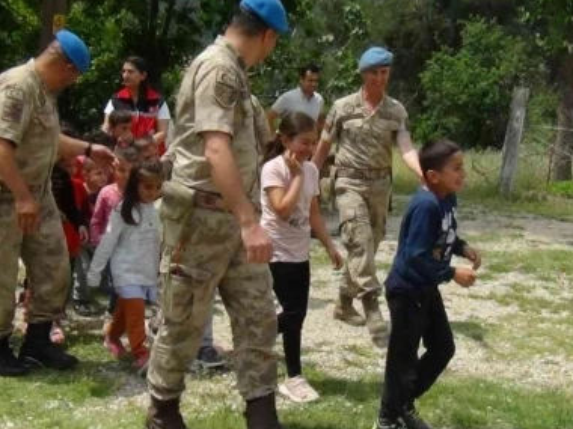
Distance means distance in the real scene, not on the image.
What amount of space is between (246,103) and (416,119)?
31457 mm

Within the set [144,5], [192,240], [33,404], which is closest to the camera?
[192,240]

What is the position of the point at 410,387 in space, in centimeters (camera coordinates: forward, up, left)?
(435, -82, -59)

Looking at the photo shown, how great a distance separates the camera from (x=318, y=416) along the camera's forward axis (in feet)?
15.4

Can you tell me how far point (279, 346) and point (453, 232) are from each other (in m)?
1.94

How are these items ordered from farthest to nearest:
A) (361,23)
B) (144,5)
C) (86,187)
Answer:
1. (361,23)
2. (144,5)
3. (86,187)

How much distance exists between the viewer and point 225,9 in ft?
42.1

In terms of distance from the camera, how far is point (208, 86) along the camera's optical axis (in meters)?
3.83

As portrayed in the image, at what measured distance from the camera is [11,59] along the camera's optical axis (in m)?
15.0

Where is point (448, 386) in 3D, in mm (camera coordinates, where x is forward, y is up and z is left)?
(5327, -995, -938)

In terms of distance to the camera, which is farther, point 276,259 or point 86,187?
point 86,187

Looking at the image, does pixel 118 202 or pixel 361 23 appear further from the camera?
pixel 361 23

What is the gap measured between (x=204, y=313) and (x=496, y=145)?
93.9 feet

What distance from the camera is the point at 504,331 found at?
22.7 feet

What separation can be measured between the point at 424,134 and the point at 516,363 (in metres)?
27.1

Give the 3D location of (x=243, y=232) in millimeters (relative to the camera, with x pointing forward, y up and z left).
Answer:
(3697, -72, 171)

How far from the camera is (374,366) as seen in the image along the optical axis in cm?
582

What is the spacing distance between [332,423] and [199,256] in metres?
1.21

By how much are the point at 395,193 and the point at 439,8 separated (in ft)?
86.3

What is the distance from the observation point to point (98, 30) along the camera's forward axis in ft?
55.7

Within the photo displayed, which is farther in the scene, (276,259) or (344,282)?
(344,282)

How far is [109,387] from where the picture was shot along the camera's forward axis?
5.11 m

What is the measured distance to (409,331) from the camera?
13.9 feet
